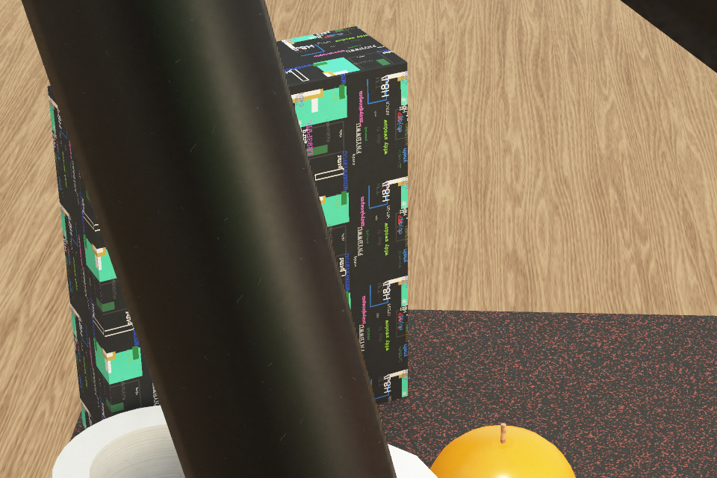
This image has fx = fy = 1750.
farther object (point 1,402 | point 79,336) ... Point 1,402.
point 349,237 z distance from camera ... 37.1 in.
spatial distance point 159,187 to point 133,128 ... 0.8 in.
distance from point 79,336 to point 1,402 ... 48.3 in.
point 133,128 depth ... 21.0 in.
